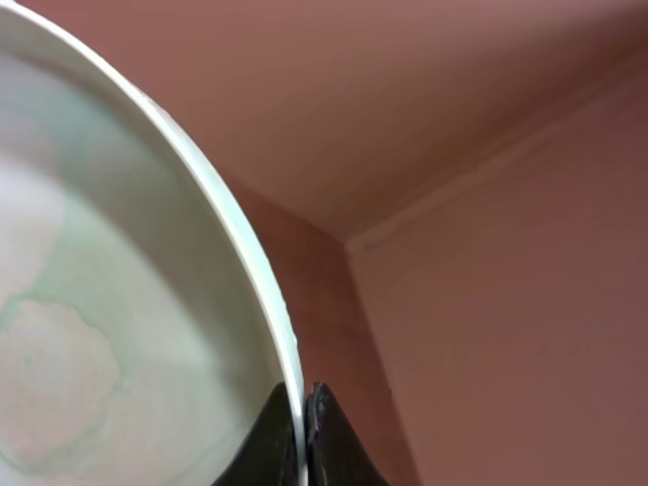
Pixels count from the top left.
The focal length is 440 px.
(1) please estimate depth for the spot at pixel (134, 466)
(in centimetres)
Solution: 12 cm
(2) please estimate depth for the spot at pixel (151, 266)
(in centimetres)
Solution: 11 cm
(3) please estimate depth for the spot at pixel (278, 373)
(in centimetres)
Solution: 10 cm
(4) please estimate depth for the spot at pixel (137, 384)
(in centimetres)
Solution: 11 cm
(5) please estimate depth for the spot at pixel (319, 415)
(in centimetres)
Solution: 8 cm
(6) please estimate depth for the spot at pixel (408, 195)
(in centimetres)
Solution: 83 cm
